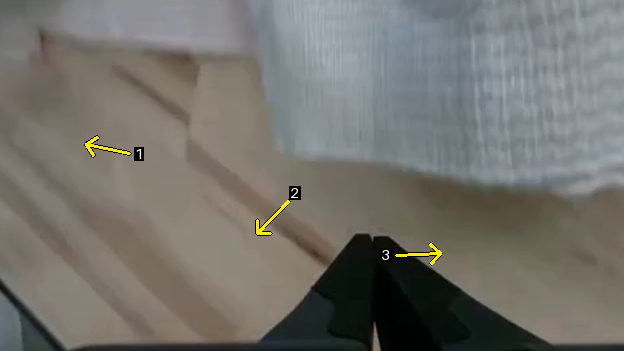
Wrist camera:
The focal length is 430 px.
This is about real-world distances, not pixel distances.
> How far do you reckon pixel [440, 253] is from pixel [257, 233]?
72 mm
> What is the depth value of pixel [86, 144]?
213 mm
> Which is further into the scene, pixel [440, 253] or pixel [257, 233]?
pixel [257, 233]
